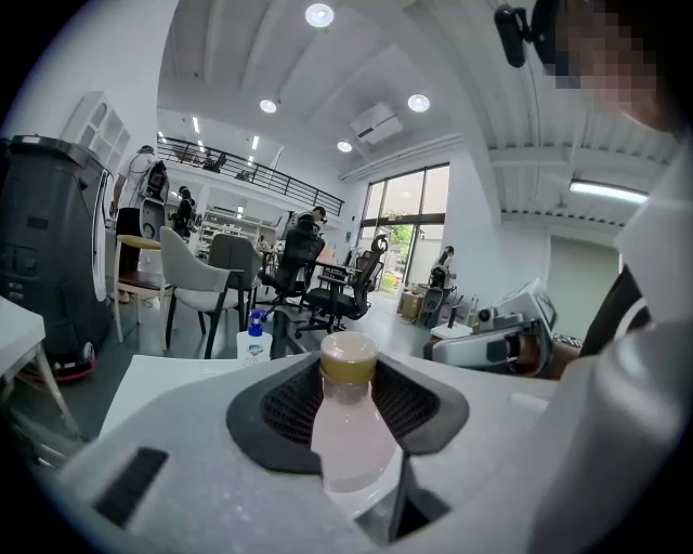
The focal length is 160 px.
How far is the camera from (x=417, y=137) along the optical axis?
3816mm

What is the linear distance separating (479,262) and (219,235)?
14.189 ft

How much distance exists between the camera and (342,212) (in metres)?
7.302

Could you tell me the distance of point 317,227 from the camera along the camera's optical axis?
1.772 meters

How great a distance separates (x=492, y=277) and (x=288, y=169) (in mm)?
7083

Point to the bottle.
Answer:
(349, 417)

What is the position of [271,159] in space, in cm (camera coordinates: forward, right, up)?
(487.5, -272.6, 414.9)

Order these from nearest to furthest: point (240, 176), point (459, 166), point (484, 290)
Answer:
point (484, 290), point (459, 166), point (240, 176)

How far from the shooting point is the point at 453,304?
310.1 cm

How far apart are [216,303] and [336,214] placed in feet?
23.277

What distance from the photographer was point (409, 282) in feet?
15.275

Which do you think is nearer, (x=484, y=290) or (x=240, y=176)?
(x=484, y=290)

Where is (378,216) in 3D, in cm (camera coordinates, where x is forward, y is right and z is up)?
(597.6, 120.4, 219.2)

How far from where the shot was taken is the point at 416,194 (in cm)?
473.7

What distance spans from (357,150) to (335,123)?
4.506 feet

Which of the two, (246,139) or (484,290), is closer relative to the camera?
(484,290)

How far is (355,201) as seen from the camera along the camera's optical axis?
6.784 m

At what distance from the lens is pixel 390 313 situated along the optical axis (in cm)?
364.4
